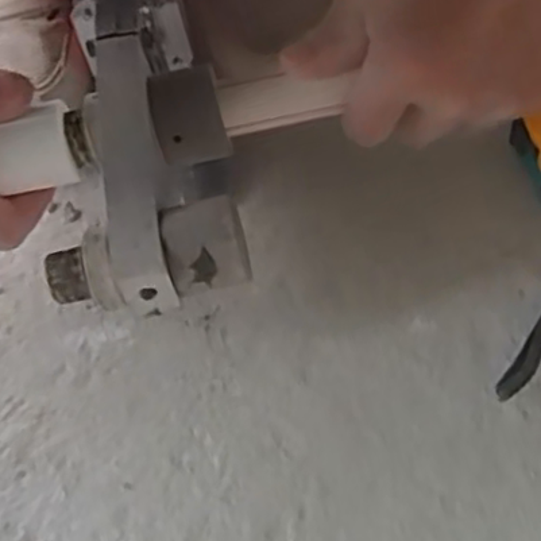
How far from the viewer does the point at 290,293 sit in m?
0.378

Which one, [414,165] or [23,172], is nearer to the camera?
[23,172]

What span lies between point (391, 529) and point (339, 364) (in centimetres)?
7.5

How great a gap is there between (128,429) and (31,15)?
0.226 meters

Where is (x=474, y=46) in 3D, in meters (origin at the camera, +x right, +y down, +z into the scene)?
(0.081, -0.088, 0.299)

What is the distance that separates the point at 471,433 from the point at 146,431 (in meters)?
0.139

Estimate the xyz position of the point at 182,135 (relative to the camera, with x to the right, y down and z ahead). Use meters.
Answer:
(-0.036, -0.057, 0.338)

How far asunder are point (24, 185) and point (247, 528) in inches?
6.74

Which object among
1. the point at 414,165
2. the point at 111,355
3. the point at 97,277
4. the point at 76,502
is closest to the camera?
the point at 97,277

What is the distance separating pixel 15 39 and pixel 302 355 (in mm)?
228

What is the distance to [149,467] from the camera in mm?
339

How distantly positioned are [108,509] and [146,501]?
0.015 metres

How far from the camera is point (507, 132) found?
0.401 metres

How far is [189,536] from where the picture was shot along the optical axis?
12.67 inches

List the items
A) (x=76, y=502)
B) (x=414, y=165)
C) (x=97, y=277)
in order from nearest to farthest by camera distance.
1. (x=97, y=277)
2. (x=76, y=502)
3. (x=414, y=165)

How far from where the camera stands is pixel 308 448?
13.12 inches

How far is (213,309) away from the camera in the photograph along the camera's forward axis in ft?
1.236

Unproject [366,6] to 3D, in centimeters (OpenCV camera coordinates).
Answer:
(3.9, -10.6, 30.8)

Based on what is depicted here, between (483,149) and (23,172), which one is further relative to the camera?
(483,149)

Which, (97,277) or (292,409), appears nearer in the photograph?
(97,277)

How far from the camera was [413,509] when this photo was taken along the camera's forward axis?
0.316 metres

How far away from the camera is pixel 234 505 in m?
0.327

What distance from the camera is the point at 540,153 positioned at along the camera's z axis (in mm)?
371
